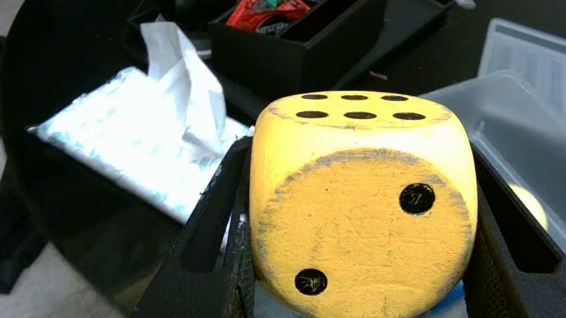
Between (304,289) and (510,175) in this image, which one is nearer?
(304,289)

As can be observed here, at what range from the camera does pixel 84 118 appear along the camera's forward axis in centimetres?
37.2

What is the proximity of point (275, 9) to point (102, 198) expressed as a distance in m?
0.235

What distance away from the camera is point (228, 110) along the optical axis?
41.2cm

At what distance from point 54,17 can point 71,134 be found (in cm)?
22.7

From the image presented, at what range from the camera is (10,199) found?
78.9cm

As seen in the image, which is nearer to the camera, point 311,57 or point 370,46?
point 311,57

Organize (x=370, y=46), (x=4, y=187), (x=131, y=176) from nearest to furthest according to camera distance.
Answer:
1. (x=131, y=176)
2. (x=370, y=46)
3. (x=4, y=187)

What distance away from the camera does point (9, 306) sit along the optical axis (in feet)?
2.323

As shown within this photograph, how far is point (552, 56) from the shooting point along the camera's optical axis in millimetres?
503

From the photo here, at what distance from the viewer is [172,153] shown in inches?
13.58

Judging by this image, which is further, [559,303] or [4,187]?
[4,187]

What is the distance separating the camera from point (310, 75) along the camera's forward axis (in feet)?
1.256

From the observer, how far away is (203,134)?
12.20 inches

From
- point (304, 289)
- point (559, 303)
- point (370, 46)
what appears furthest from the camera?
point (370, 46)

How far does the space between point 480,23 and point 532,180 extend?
29.5cm

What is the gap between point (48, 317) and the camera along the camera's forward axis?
0.699m

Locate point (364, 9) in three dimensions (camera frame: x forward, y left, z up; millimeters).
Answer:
(403, -79, 146)

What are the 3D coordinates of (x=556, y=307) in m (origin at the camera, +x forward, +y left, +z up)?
(0.071, -0.050, -0.027)

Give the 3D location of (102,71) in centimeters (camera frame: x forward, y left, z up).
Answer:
(45.5, 19.1, 9.2)

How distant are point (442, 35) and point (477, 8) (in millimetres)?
97

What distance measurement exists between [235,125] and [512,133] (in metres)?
0.251
